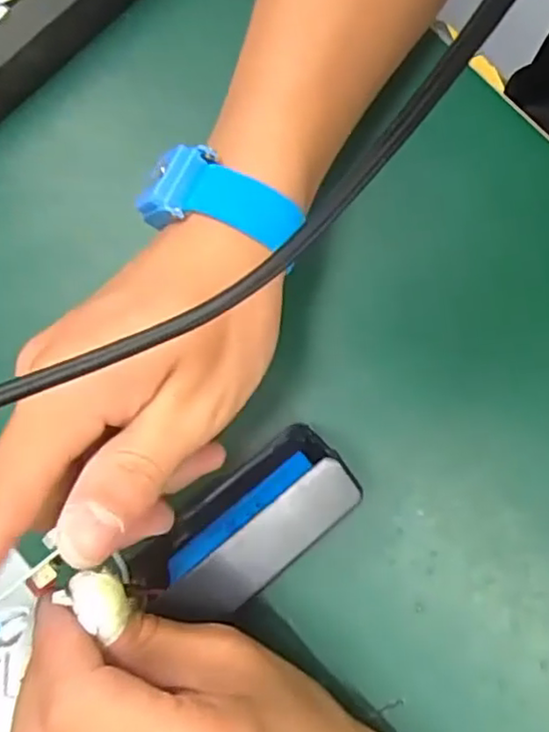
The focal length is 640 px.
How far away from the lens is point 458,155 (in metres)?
0.293

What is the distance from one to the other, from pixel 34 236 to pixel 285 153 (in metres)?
0.129

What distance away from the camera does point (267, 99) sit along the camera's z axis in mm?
232

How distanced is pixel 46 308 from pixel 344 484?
0.154 m

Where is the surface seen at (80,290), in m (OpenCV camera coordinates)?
(-0.086, -0.036, 0.292)

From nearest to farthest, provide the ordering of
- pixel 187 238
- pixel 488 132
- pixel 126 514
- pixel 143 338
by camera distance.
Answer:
1. pixel 143 338
2. pixel 126 514
3. pixel 187 238
4. pixel 488 132

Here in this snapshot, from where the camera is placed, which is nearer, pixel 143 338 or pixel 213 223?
pixel 143 338

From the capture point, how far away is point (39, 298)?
0.960 feet

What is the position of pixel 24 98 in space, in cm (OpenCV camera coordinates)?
(-11.6, -12.5, 29.4)

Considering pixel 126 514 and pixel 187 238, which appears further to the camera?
pixel 187 238

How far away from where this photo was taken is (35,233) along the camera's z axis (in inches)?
11.62

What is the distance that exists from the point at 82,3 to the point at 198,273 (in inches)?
6.42

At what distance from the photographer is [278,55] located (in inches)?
9.06

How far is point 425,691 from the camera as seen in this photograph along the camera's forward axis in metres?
0.274

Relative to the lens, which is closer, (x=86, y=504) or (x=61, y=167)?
(x=86, y=504)

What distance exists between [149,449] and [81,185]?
0.158 metres

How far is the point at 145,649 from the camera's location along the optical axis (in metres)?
0.203

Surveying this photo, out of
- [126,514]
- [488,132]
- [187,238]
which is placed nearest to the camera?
[126,514]

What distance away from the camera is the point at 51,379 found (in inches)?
6.20

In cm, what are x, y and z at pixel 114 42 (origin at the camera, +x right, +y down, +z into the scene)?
(-7.7, -15.7, 29.9)

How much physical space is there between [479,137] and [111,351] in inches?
8.58

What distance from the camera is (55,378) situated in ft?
0.517

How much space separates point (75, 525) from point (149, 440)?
29 millimetres
